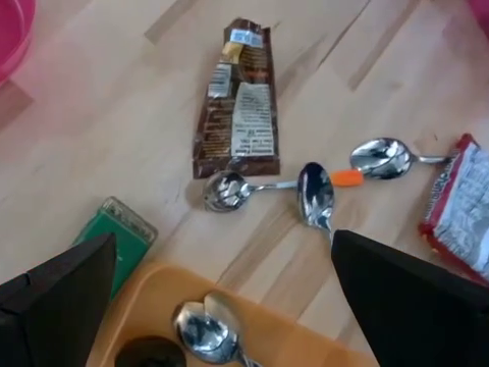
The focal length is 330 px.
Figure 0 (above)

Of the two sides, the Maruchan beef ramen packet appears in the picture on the right.
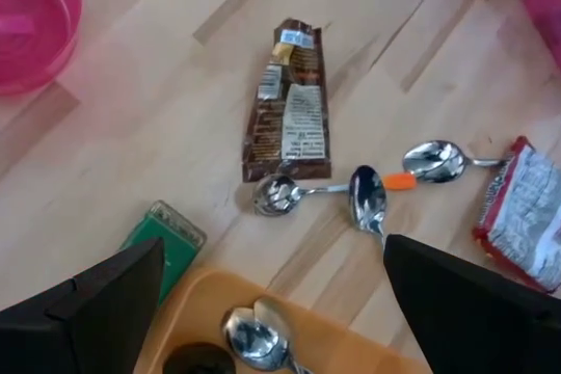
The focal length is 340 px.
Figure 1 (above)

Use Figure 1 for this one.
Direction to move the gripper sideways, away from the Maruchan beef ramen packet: left.
